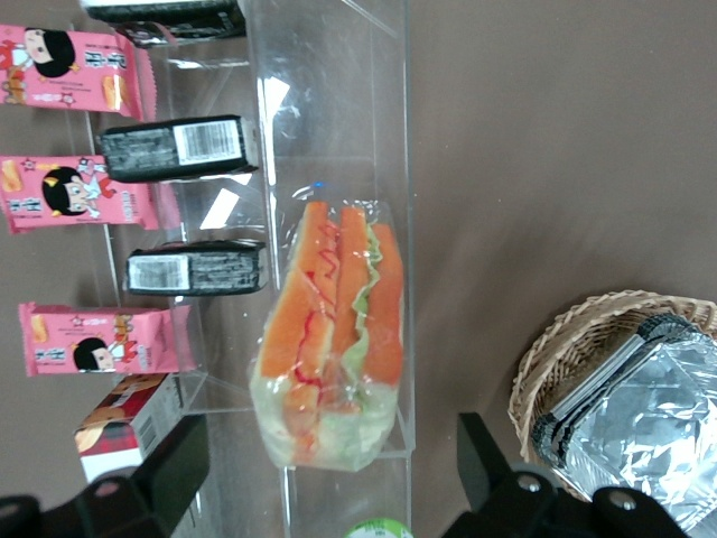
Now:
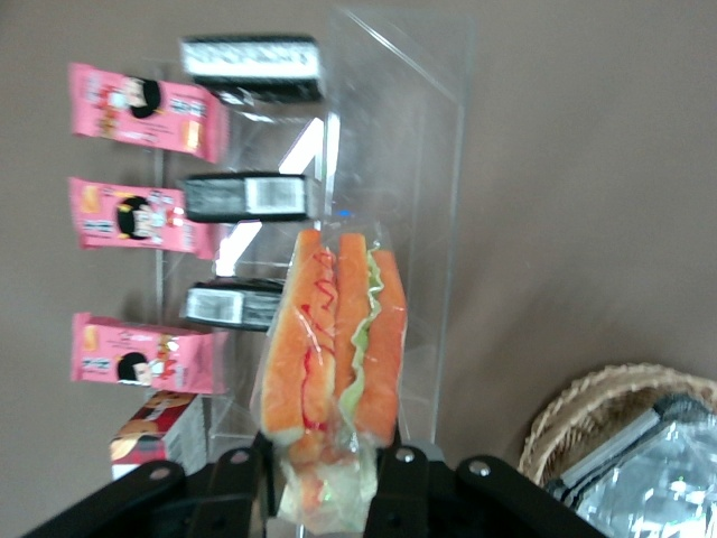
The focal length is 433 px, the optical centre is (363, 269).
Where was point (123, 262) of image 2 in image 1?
[69, 245]
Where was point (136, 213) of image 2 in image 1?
[67, 186]
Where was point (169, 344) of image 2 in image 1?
[127, 325]
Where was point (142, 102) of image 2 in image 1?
[47, 57]
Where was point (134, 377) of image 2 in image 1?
[95, 363]
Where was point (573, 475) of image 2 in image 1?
[562, 409]
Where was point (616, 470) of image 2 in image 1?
[605, 397]
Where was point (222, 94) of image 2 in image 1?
[135, 34]
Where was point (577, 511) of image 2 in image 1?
[571, 444]
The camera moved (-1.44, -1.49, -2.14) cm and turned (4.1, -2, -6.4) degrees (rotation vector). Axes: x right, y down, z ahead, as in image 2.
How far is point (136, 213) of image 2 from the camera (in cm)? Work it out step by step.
Match in image 1: (67, 186)
Lens distortion: small
Without the rotation = (67, 186) rotated by (-4.1, 2, 6.4) degrees = (101, 189)
Shift in x = 101 - 136 = -35 px
Pixels from centre = 101 - 363 = -262 px
Depth = (focal length × move right - pixels from centre × move ahead) / shift = (433 × (-1.44) - (-262) × (-2.14)) / (-35) = (-623.52 - 560.68) / (-35) = -1184.2 / (-35) = 33.8 cm
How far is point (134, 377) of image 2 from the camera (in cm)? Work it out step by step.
Match in image 1: (95, 363)
Lens distortion: small
Without the rotation = (95, 363) rotated by (-4.1, 2, 6.4) degrees = (101, 364)
Shift in x = 101 - 134 = -33 px
Pixels from centre = 101 - 363 = -262 px
Depth = (focal length × move right - pixels from centre × move ahead) / shift = (433 × (-1.44) - (-262) × (-2.14)) / (-33) = (-623.52 - 560.68) / (-33) = -1184.2 / (-33) = 35.9 cm
